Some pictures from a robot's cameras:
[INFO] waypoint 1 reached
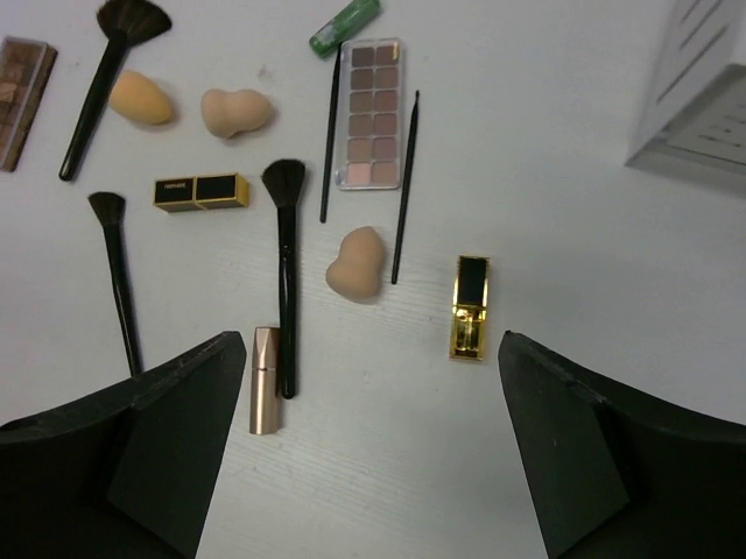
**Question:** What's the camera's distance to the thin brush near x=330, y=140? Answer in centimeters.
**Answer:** 38.3

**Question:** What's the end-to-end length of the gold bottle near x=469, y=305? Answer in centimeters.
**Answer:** 7.4

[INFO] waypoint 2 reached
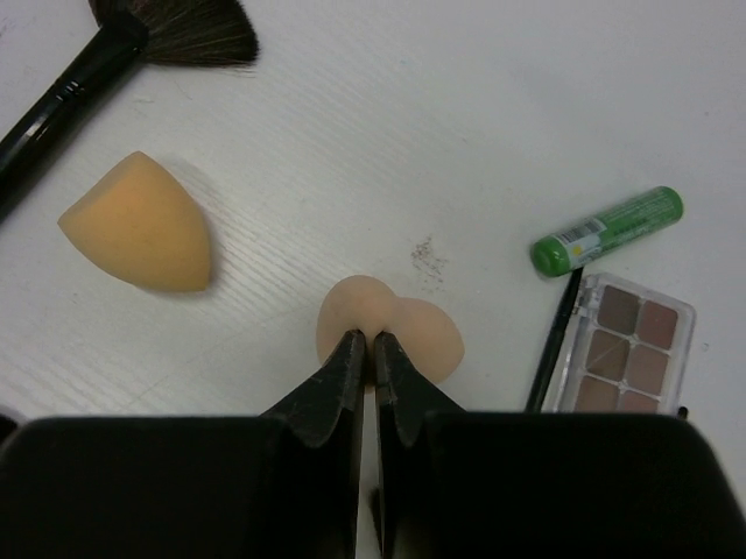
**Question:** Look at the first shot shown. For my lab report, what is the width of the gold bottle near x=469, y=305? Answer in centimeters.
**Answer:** 2.3

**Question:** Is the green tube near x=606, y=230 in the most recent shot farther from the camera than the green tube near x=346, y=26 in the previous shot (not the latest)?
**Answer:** Nope

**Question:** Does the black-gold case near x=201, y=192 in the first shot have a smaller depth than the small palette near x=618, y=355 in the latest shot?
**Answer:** Nope

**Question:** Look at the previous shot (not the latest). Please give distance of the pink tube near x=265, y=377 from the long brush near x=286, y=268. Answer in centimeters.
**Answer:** 8.5

